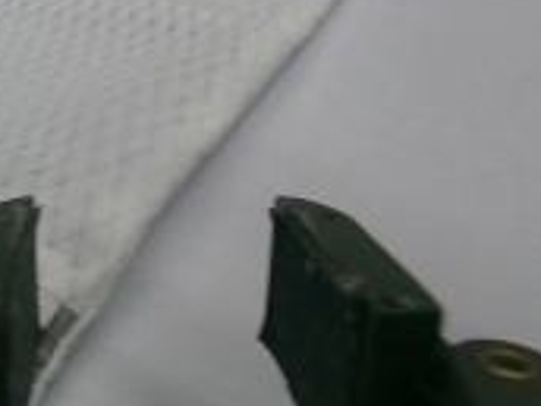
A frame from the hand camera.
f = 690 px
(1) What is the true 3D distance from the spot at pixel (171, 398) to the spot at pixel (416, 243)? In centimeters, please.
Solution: Approximately 6.6 cm.
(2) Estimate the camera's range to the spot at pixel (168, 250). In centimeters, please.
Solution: That's 15.7 cm.
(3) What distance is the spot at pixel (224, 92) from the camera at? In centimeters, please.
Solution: About 18.9 cm from the camera.
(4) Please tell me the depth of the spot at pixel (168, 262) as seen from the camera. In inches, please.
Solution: Estimated at 6.1 in.
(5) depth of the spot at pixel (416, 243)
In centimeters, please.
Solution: It's roughly 16.4 cm from the lens.
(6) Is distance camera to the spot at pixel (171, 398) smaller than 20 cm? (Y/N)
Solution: Y.
